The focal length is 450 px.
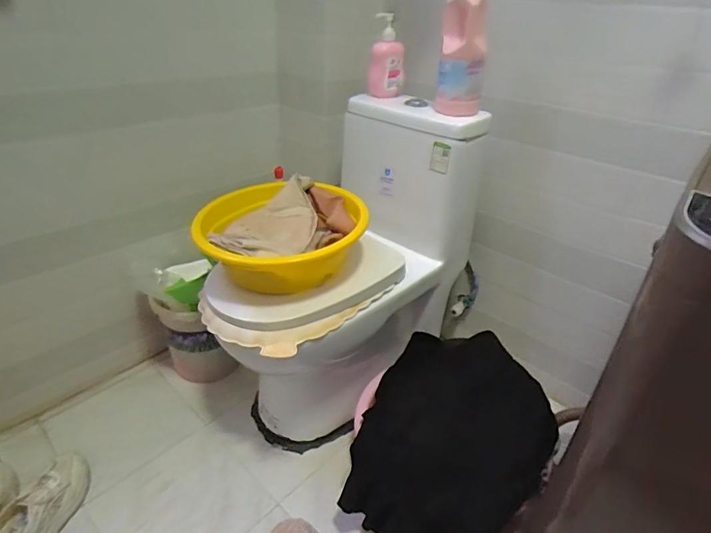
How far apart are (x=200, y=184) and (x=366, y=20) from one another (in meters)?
0.85

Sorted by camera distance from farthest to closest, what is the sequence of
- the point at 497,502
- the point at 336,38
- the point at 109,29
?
the point at 336,38, the point at 109,29, the point at 497,502

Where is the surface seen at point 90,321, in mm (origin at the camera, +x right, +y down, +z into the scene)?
(-712, 148, 1200)

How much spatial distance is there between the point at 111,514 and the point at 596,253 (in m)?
1.23

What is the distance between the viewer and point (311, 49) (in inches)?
46.08

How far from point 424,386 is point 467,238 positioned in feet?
1.29

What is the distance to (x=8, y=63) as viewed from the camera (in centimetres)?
76.5

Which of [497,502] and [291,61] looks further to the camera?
[291,61]

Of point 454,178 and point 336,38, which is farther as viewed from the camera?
point 336,38

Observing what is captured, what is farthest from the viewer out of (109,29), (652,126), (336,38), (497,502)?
(336,38)

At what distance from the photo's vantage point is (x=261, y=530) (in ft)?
3.04

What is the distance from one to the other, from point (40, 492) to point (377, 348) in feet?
2.52

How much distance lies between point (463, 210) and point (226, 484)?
2.727ft

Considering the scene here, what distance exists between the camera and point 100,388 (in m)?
1.24

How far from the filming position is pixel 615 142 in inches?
38.06

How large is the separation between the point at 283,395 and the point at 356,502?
30.0 centimetres

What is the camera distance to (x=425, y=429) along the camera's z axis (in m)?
0.91

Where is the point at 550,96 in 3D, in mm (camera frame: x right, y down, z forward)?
(423, -370, 969)

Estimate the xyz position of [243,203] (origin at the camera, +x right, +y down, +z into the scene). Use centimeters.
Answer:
(-25.6, -14.4, 102.3)

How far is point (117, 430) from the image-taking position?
1.18 metres

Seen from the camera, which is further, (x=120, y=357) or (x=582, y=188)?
(x=120, y=357)

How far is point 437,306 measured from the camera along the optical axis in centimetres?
118.4

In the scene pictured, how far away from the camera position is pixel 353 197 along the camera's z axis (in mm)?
996
